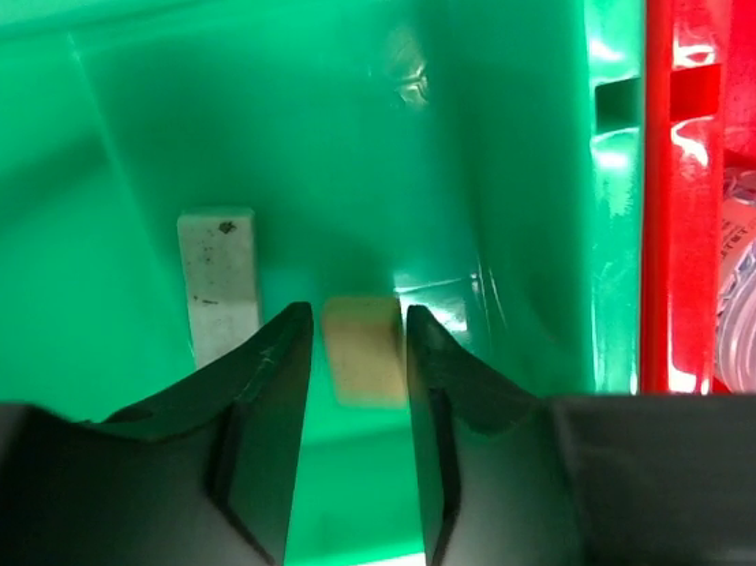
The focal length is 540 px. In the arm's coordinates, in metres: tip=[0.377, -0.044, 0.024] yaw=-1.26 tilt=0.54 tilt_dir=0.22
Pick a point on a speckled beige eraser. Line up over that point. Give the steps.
Speckled beige eraser: at (363, 330)
Going straight down, the gripper lands at: (356, 314)
Error right in the image ≈ 0.002 m
Error up in the image ≈ -0.001 m
Image right, in the arm's axes = (cos(yaw), sin(yaw)) = (cos(-1.26), sin(-1.26)) = (0.306, -0.952)
Image up, in the arm's axes = (-sin(yaw), cos(yaw)) = (0.952, 0.306)
Move = error right · image right + error up · image up = 0.002 · (0.306, -0.952) + (-0.001) · (0.952, 0.306) = (0.000, -0.002) m
New position = tip + move = (0.377, -0.044) + (0.000, -0.002) = (0.377, -0.046) m
Length of the move = √(0.000² + (-0.002)²) = 0.002 m
Lined up before the move (within 0.02 m)? 0.002 < 0.02, so yes
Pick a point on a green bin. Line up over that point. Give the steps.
Green bin: at (415, 92)
Going straight down, the gripper lands at: (356, 314)
Error right in the image ≈ 0.017 m
Error up in the image ≈ 0.059 m
Image right, in the arm's axes = (cos(yaw), sin(yaw)) = (cos(-1.26), sin(-1.26)) = (0.306, -0.952)
Image up, in the arm's axes = (-sin(yaw), cos(yaw)) = (0.952, 0.306)
Move = error right · image right + error up · image up = 0.017 · (0.306, -0.952) + 0.059 · (0.952, 0.306) = (0.061, 0.002) m
New position = tip + move = (0.377, -0.044) + (0.061, 0.002) = (0.438, -0.042) m
Length of the move = √(0.061² + 0.002²) = 0.061 m
Lined up before the move (within 0.02 m)? 0.061 ≥ 0.02, so no
